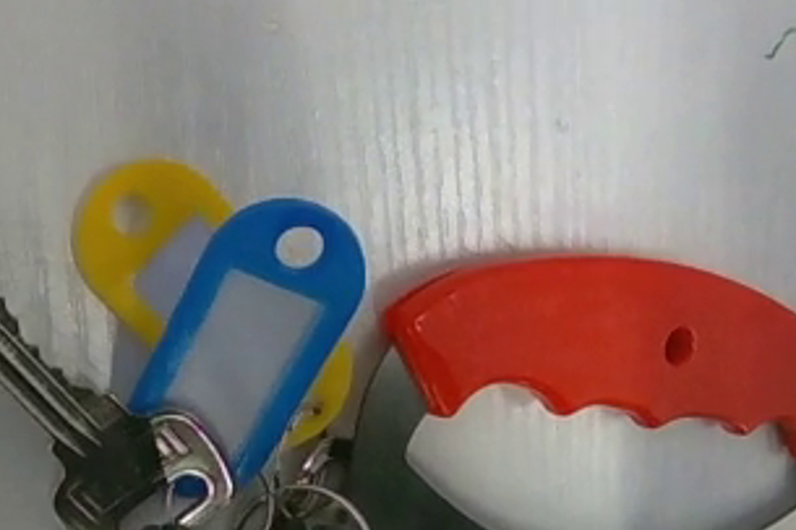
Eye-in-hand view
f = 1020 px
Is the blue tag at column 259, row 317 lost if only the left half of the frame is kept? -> No.
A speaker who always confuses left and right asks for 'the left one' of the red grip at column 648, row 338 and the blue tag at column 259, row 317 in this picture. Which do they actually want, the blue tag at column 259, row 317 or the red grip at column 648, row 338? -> The red grip.
